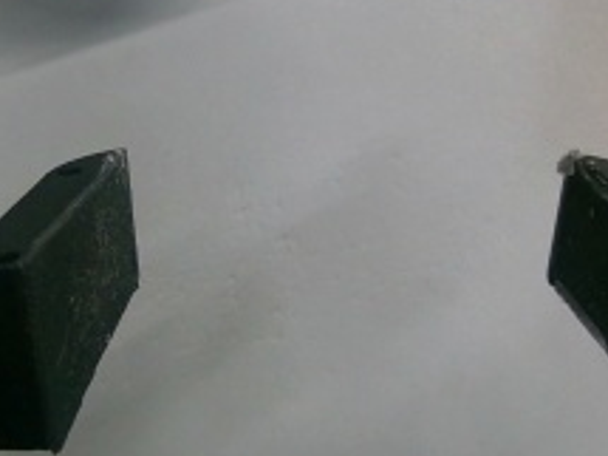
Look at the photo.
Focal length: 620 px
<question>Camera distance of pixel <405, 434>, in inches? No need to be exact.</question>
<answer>About 6 in.</answer>
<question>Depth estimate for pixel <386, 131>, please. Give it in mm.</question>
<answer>173 mm.</answer>
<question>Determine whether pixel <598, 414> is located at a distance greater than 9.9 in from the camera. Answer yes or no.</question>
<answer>No.</answer>
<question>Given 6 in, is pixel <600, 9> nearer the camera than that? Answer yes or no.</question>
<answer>No.</answer>
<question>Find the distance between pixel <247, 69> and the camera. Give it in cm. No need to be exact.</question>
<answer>I'd estimate 17 cm.</answer>
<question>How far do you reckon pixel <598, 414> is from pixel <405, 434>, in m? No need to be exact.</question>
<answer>Straight line: 0.05 m.</answer>
